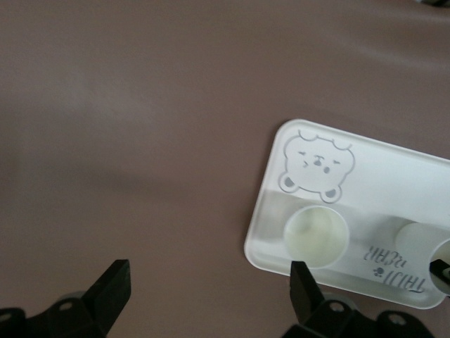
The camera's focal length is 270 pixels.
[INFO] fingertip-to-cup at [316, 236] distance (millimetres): 275
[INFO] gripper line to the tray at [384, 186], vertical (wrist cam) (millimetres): 21 up
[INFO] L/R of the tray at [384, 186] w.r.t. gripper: right
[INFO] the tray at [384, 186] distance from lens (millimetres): 392
